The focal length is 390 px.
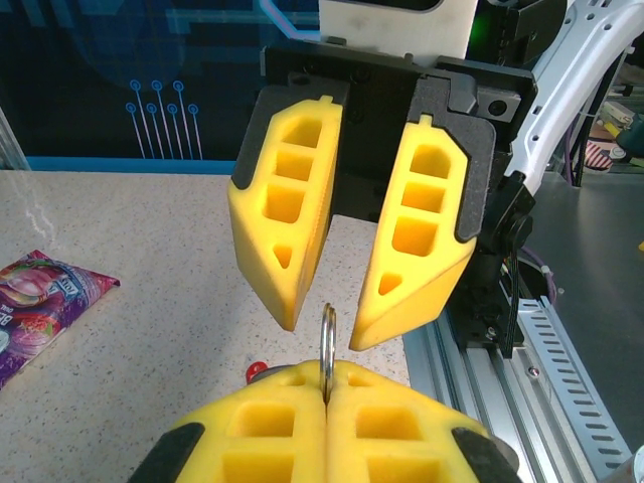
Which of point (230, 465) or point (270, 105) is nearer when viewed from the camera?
point (230, 465)

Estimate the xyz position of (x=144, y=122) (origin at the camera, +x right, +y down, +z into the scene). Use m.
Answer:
(-0.318, -0.213, 0.697)

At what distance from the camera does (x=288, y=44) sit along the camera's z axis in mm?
130

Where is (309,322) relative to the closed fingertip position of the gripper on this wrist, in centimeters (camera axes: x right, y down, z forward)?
(-1.5, 5.4, 33.3)

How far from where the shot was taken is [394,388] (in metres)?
0.076

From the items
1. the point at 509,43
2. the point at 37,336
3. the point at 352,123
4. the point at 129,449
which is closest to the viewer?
the point at 352,123

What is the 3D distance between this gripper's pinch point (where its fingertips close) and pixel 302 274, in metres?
0.027

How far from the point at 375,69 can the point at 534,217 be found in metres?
0.552

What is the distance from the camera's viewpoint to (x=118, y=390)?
0.359 meters

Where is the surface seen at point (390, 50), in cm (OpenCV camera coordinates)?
(2.5, -6.8, 13.8)

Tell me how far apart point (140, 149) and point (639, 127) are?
92.5 centimetres

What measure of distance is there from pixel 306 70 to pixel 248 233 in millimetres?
64

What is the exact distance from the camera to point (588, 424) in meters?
0.341

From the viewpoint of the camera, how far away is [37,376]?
36.8cm

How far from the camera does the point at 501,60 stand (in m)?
0.211

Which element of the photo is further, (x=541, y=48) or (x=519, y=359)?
(x=519, y=359)

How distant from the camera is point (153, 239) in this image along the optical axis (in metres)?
0.533

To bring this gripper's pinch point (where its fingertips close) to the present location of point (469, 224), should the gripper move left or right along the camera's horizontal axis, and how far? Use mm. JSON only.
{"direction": "right", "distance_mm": 37}

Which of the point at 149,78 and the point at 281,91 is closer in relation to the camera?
the point at 281,91

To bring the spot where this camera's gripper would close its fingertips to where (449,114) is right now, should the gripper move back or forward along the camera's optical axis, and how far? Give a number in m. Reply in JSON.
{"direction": "forward", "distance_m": 0.022}

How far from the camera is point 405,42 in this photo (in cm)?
13.4

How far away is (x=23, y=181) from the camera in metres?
0.650

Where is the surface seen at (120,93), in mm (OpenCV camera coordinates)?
(-346, -253, 666)

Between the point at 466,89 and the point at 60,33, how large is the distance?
2.378ft

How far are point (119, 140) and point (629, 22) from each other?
0.747m

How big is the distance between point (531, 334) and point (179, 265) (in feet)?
1.371

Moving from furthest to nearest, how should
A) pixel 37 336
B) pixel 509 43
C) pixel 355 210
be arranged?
pixel 37 336, pixel 509 43, pixel 355 210
